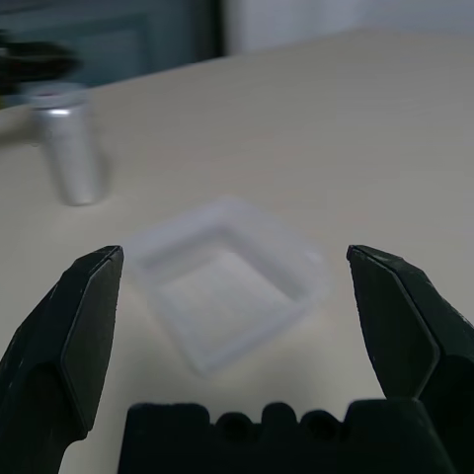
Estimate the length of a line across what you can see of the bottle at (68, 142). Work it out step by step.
Actual size ≈ 12.5 cm
Edge pixels: (53, 83), (85, 204)
Size in pixels = √((85 − 53)² + (204 − 83)²) = 125 px
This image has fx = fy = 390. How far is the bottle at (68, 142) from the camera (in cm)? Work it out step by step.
Depth = focal length × actual size ÷ size in pixels = 390 × 12.5 ÷ 125 = 39.0 cm
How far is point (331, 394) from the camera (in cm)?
21.6
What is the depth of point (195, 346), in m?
0.253
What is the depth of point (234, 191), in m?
0.410
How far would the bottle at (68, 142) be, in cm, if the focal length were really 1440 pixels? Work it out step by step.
Depth = focal length × actual size ÷ size in pixels = 1440 × 12.5 ÷ 125 = 144.0 cm
